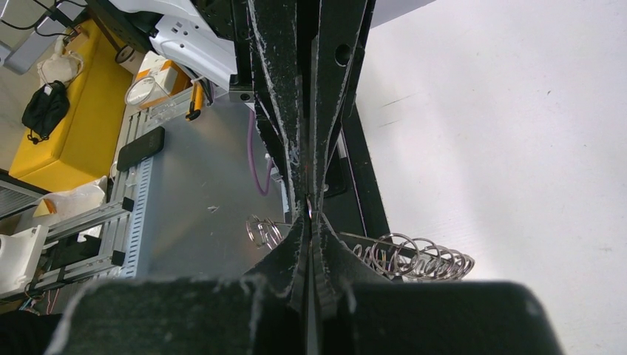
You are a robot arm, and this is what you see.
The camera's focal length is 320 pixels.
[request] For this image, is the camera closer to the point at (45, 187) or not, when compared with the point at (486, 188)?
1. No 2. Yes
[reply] 1
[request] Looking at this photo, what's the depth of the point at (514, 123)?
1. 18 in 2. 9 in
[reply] 1
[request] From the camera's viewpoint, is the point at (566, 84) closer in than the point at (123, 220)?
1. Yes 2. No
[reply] 1
